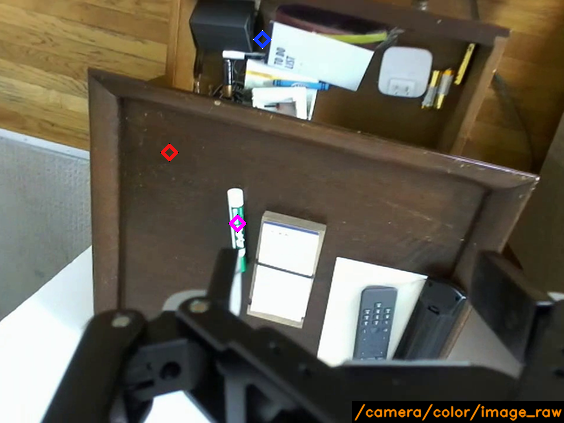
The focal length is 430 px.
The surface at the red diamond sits 543 millimetres from the camera.
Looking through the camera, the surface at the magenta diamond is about 552 millimetres away.
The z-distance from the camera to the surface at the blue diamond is 557 millimetres.
